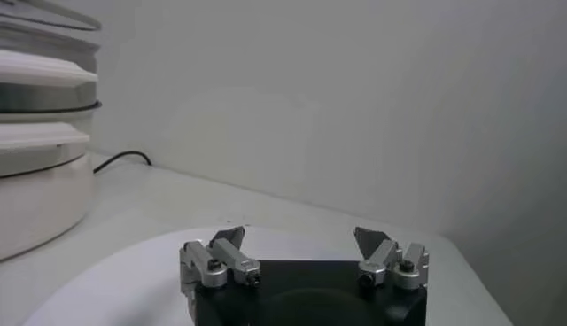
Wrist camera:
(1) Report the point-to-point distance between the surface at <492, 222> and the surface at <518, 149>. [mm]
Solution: 137 mm.
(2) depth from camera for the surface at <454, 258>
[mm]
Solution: 461 mm.
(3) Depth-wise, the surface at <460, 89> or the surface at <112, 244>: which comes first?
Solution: The surface at <112, 244>.
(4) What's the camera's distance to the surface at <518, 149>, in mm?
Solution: 482 mm.
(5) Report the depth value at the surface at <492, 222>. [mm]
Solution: 520 mm.
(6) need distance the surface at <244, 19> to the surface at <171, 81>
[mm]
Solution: 195 mm.
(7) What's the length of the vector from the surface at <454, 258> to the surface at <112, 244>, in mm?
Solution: 493 mm.
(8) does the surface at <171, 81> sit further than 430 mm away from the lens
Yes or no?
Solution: Yes.
